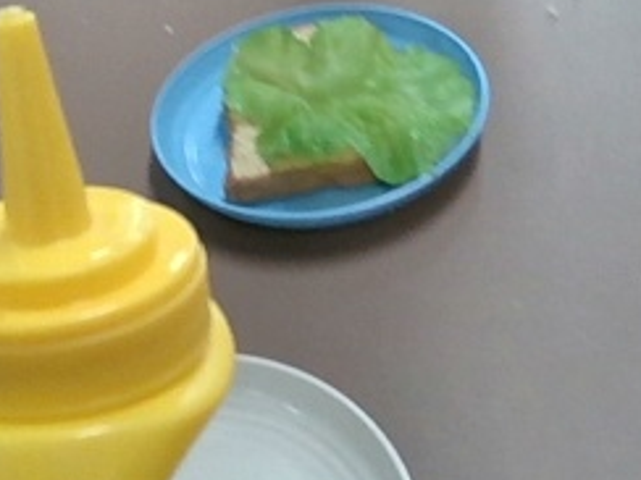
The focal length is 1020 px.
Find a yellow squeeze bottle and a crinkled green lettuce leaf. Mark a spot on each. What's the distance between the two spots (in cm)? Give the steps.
Yellow squeeze bottle: pixel (69, 323), depth: about 11.6 cm
Crinkled green lettuce leaf: pixel (337, 93), depth: about 57.8 cm
Offset across the image: about 12.5 cm
Depth offset = 57.8 - 11.6 = 46.2 cm
Straight-line distance = sqrt(offset across the image^2 + depth offset^2) = sqrt(12.5^2 + 46.2^2) = 47.9 cm
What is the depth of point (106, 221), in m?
0.127
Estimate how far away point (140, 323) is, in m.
0.119
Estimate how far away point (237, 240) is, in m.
0.564
